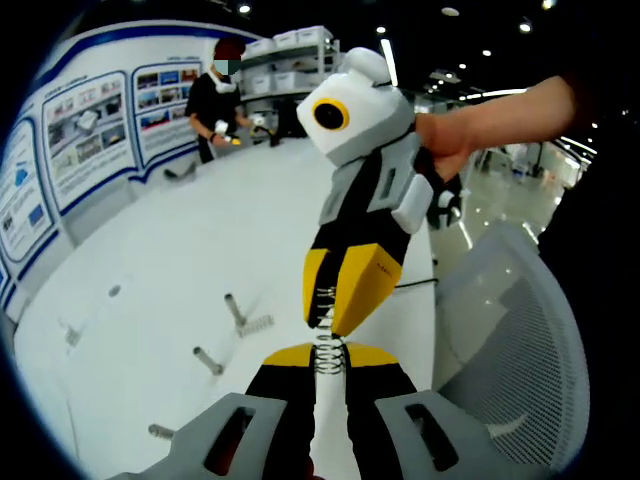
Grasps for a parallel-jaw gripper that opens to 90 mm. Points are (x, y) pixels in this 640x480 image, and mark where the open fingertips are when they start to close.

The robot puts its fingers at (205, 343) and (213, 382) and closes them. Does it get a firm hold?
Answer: Yes

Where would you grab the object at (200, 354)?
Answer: [[200, 371], [217, 352]]

